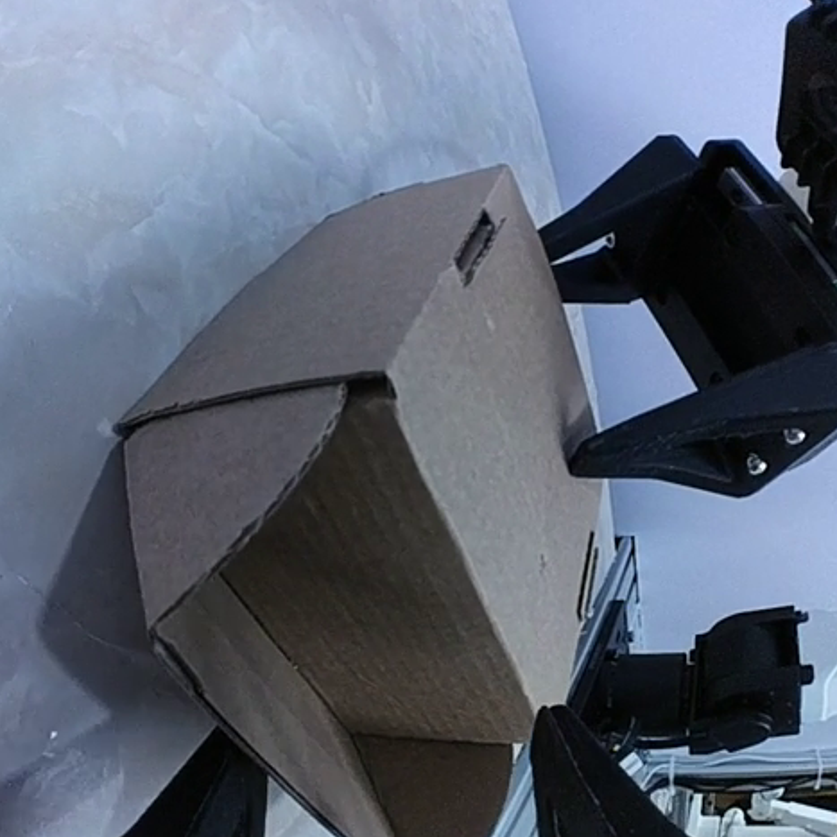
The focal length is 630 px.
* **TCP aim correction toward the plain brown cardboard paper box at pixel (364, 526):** Left by 5 mm / up by 26 mm
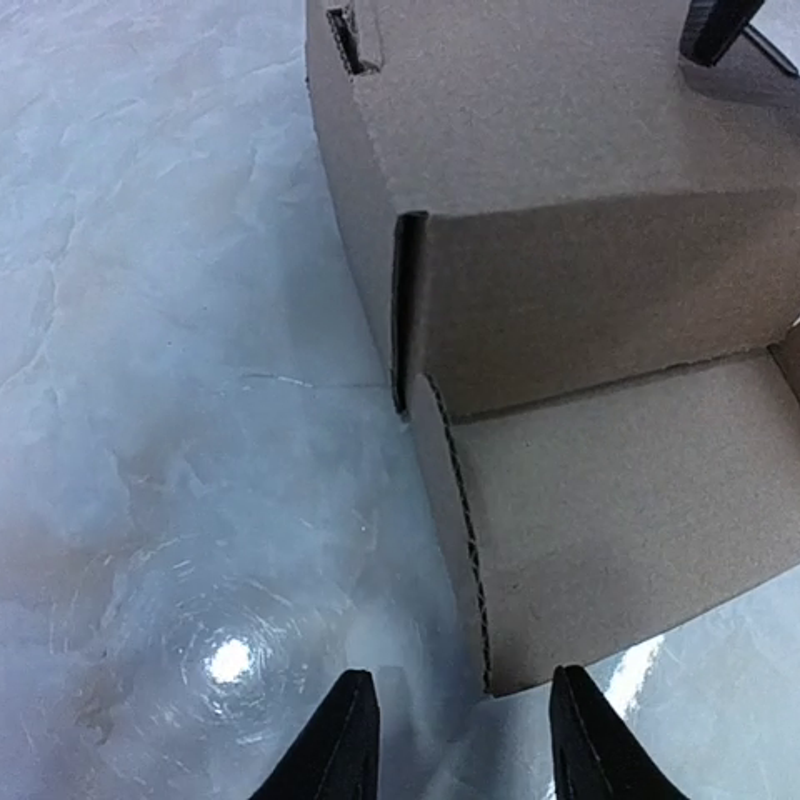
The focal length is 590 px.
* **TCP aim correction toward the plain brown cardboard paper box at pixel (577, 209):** Right by 17 mm / up by 76 mm
